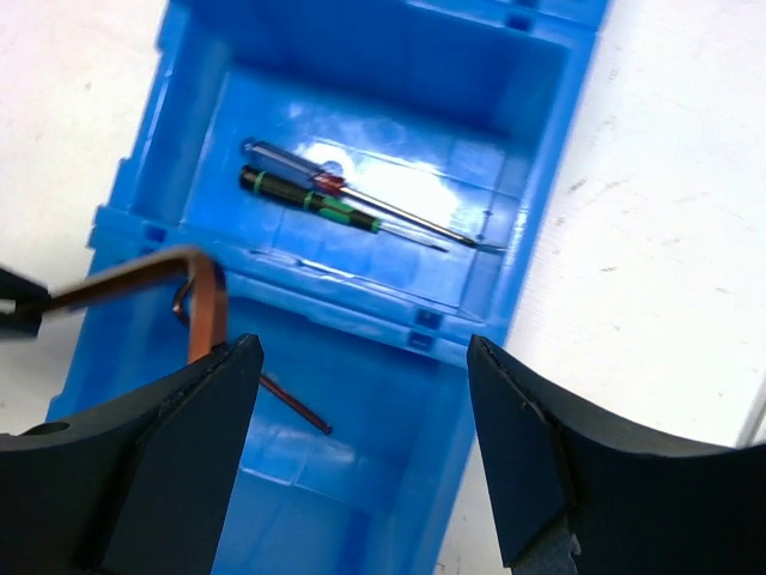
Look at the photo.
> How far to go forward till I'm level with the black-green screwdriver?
172 millimetres.
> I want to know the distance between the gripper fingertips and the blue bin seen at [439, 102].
212 millimetres.
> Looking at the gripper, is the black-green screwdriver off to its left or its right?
Left.
